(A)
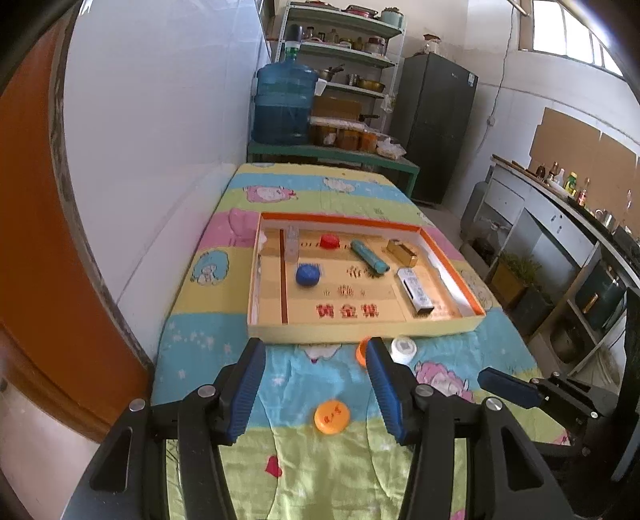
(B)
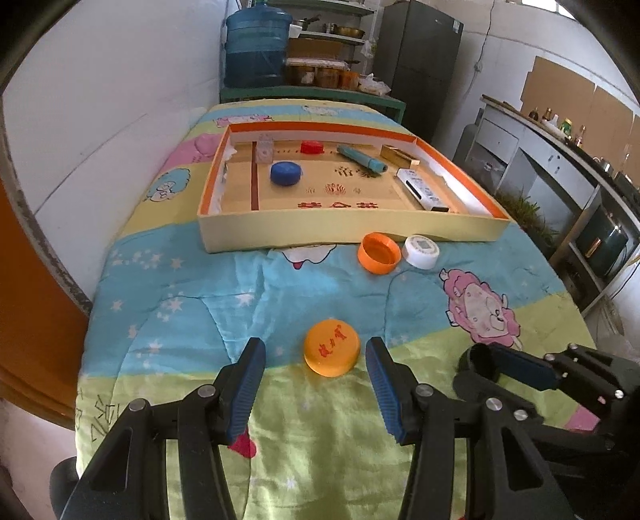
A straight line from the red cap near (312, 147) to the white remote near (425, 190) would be 15.1 cm long.
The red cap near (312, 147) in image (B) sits 28.4 cm from the camera.
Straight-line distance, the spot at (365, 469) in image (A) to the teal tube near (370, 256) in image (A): 28.1 cm.
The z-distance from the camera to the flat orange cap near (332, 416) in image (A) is 18.5 cm.
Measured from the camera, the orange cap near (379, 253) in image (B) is 18.1 cm away.
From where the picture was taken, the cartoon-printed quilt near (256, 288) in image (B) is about 15.0 cm away.
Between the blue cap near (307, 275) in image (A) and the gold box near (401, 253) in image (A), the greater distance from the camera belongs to the gold box.
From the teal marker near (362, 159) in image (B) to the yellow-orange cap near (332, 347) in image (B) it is 23.3 cm.
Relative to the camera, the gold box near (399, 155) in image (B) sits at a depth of 29.2 cm.
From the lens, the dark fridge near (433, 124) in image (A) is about 164.1 cm away.
